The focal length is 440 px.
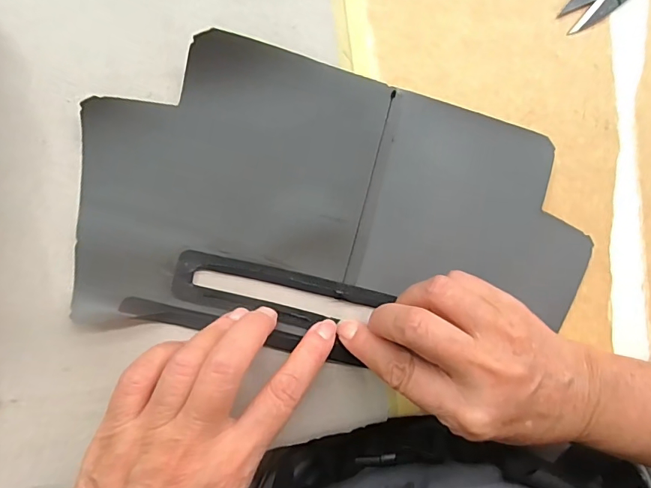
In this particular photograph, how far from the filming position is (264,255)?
0.865 feet

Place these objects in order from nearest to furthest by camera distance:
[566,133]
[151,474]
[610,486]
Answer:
[151,474] < [566,133] < [610,486]

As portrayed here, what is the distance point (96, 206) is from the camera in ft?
0.85

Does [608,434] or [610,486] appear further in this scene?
[610,486]

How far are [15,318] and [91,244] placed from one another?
0.06 meters

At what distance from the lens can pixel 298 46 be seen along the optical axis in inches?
9.94

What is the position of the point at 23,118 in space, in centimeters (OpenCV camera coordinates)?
(-15.5, -6.7, 25.3)

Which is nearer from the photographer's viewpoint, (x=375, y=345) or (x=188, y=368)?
(x=188, y=368)

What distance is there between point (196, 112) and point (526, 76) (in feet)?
0.65

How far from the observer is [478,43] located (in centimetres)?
25.2

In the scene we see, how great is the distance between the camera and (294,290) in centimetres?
26.8

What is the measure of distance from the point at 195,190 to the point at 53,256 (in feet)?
0.27

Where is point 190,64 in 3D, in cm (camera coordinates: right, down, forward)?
(-7.1, -9.7, 24.6)

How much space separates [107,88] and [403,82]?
16.1 cm

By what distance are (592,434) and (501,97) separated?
0.20 meters

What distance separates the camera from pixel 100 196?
25.8cm

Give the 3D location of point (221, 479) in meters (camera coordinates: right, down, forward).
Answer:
(-0.045, 0.107, 0.216)

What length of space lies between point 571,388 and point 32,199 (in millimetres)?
305

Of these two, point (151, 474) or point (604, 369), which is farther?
point (604, 369)

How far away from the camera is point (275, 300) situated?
265mm

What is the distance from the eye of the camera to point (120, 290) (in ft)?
0.87

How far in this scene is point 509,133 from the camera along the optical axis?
0.26m

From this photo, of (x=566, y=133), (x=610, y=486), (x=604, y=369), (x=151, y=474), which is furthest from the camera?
(x=610, y=486)
